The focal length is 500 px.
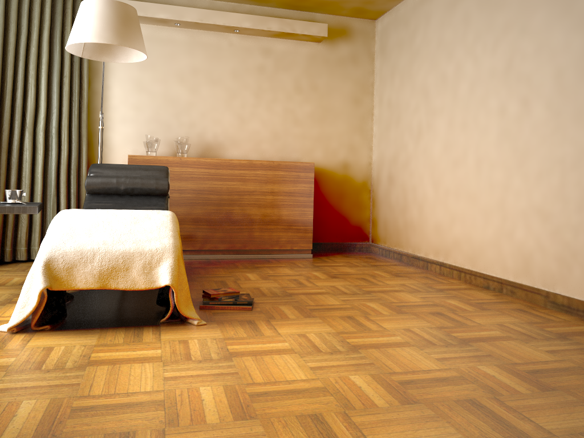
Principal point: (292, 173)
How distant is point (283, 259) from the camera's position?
180 inches

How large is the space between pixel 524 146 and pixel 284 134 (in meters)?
2.49

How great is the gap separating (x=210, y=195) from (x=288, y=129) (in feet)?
3.77

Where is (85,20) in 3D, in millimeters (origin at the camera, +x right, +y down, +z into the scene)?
(-1136, -843, 2768)

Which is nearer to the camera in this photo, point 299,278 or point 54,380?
point 54,380

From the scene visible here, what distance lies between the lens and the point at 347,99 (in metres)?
5.31

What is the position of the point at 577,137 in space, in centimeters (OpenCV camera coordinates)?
(158, -20, 278)

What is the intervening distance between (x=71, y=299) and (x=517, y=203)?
8.98 feet

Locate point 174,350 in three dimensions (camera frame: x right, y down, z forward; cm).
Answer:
(-47, 70, 200)

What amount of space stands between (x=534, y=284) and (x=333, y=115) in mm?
2753

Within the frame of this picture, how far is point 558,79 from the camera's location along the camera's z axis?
293 cm

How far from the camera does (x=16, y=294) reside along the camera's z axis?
2.89 m

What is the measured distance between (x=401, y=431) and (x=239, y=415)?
457 mm

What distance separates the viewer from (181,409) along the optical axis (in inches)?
58.2

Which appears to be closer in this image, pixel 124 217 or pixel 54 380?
pixel 54 380

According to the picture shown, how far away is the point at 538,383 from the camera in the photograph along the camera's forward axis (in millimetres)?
1762

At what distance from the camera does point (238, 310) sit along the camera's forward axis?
8.76 feet

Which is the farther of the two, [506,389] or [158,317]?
[158,317]

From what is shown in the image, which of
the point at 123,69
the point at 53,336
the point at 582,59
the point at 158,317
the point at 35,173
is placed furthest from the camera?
the point at 123,69

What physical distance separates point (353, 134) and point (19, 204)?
3343 millimetres

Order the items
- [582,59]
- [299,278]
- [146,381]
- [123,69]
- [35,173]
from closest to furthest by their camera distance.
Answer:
[146,381] → [582,59] → [299,278] → [35,173] → [123,69]

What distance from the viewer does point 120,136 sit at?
4.70 meters

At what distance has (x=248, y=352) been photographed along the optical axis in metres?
2.01
